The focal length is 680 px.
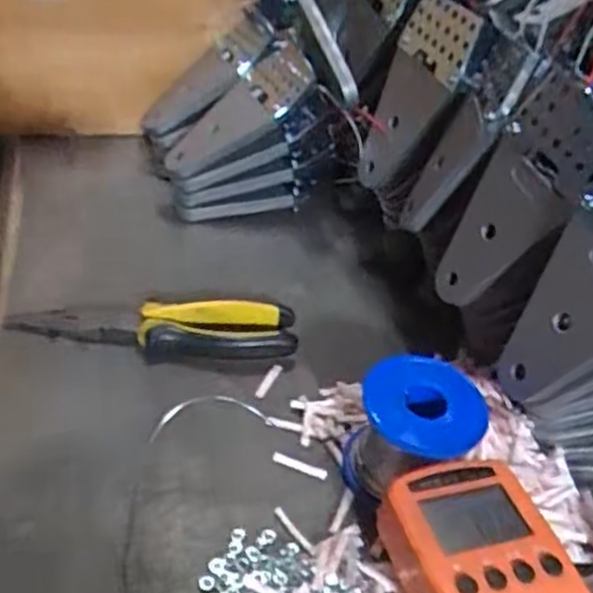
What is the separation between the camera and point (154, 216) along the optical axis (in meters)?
0.579

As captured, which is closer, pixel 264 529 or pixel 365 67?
pixel 264 529

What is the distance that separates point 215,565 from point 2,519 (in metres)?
0.112

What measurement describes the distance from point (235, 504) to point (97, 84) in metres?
0.445

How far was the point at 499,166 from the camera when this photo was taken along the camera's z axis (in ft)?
1.219

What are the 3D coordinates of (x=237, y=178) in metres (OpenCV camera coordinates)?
(-0.049, -0.096, 0.554)

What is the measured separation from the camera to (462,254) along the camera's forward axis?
0.397 m

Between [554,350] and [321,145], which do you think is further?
[321,145]

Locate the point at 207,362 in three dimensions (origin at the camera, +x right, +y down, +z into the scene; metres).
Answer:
(-0.058, 0.043, 0.439)

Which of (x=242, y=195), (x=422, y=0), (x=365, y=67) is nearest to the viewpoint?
(x=422, y=0)

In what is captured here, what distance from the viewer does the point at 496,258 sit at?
1.223 feet

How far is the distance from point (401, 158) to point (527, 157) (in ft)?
0.413

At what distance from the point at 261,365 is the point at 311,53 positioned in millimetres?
238

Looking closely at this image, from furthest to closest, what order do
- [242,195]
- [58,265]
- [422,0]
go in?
[58,265], [242,195], [422,0]

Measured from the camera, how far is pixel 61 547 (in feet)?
1.088

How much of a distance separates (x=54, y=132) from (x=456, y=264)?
430mm

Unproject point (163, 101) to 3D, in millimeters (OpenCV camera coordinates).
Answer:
(-121, -177, 612)

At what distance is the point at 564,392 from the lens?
1.128 ft

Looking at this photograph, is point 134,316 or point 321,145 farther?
point 321,145

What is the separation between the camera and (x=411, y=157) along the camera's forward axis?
46.9cm

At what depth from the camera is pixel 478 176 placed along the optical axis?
39.3cm

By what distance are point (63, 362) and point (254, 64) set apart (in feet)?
0.930

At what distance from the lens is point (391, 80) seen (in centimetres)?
47.1
